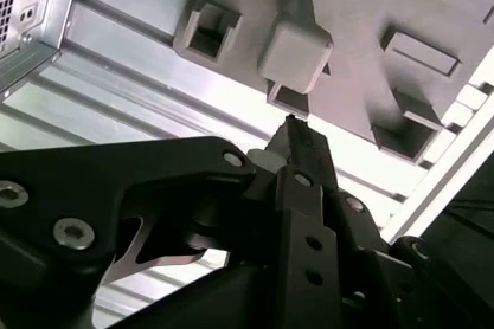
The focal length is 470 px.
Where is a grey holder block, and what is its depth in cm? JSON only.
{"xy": [406, 143], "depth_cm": 37.2}
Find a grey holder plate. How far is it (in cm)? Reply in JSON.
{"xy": [333, 2], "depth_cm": 33.4}
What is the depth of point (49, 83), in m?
0.384
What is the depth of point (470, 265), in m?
1.528
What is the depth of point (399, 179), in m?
0.419
